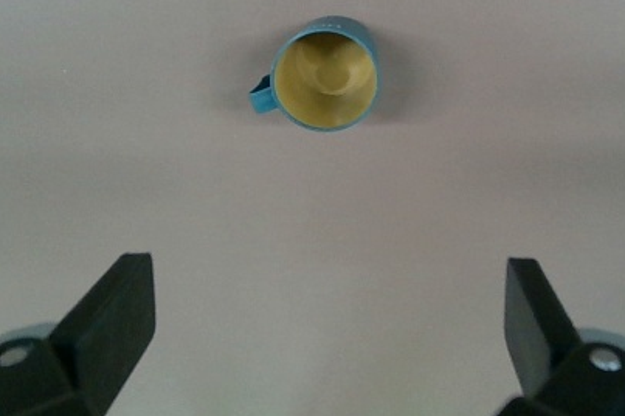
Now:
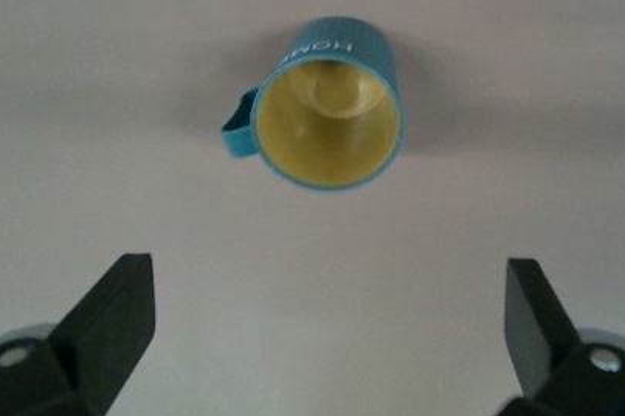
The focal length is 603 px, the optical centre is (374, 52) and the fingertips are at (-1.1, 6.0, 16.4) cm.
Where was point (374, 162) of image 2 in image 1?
[361, 110]
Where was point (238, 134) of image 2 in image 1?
[261, 93]
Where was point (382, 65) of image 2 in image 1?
[364, 42]
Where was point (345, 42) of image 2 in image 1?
[336, 23]
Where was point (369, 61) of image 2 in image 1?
[355, 34]
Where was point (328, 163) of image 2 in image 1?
[327, 117]
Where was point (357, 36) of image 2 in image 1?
[346, 24]
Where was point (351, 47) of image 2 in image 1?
[340, 26]
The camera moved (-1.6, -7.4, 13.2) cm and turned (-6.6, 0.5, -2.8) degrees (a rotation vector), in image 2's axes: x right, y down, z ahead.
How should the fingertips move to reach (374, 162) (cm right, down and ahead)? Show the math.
In image 1: (361, 110)
Lens distortion: small
Corrected for the turn = (361, 110) rotated by (6.6, -0.5, 2.8) degrees = (355, 40)
Disparity in y = 40 - 162 = -122 px
Pixels from centre = 40 - 52 = -12 px
Depth = (focal length * move down - pixels from centre * move ahead) / disparity = (603 * (-7.4) - (-12) * 13.2) / (-122) = (-4462.2 - (-158.4)) / (-122) = -4303.8 / (-122) = 35.3 cm
Right of the camera = (x - centre x) * depth / focal length = (374 - 374) * 35.3 / 603 = 0.0 cm
Down from the camera = (y - centre y) * depth / focal length = (162 - 52) * 35.3 / 603 = 6.4 cm
From the fingertips = (right, down, depth) - fingertips = (0.0, 6.4, 35.3) - (-1.1, 6.0, 16.4) = (1.1, 0.4, 18.9) cm
Between the fingers? no
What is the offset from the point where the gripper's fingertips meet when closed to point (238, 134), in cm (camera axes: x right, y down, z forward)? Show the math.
In image 1: (261, 93)
Lens distortion: small
Corrected for the turn = (261, 93) rotated by (6.6, -0.5, 2.8) degrees = (255, 18)
Disparity in y = 18 - 134 = -116 px
Pixels from centre = 18 - 52 = -34 px
Depth = (focal length * move down - pixels from centre * move ahead) / disparity = (603 * (-7.4) - (-34) * 13.2) / (-116) = (-4462.2 - (-448.8)) / (-116) = -4013.4 / (-116) = 34.6 cm
Right of the camera = (x - centre x) * depth / focal length = (238 - 374) * 34.6 / 603 = -7.8 cm
Down from the camera = (y - centre y) * depth / focal length = (134 - 52) * 34.6 / 603 = 4.7 cm
From the fingertips = (right, down, depth) - fingertips = (-7.8, 4.7, 34.6) - (-1.1, 6.0, 16.4) = (-6.7, -1.3, 18.2) cm
Between the fingers? no
